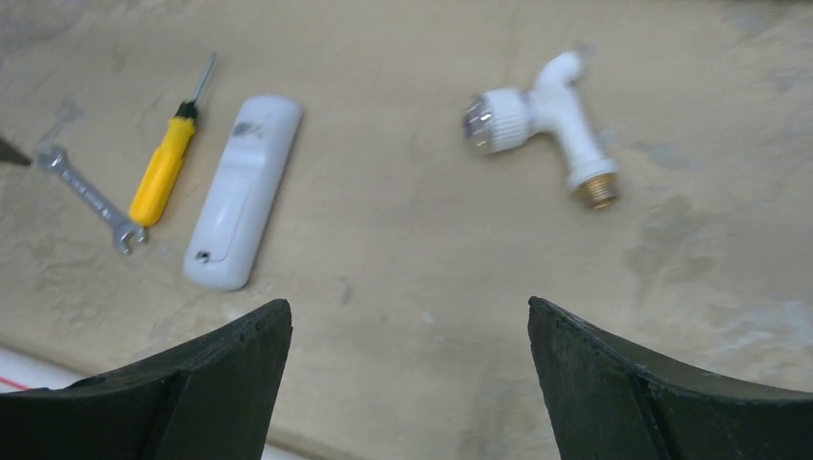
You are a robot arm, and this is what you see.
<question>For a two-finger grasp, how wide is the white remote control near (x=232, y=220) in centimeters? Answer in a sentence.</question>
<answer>The white remote control near (x=232, y=220) is roughly 4 centimeters across.</answer>
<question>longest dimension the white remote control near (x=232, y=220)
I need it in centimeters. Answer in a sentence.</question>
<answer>From one end to the other, the white remote control near (x=232, y=220) is roughly 14 centimeters.</answer>
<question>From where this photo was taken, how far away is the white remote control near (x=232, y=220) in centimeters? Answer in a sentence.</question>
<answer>The distance from the camera to the white remote control near (x=232, y=220) is 27 centimeters.</answer>
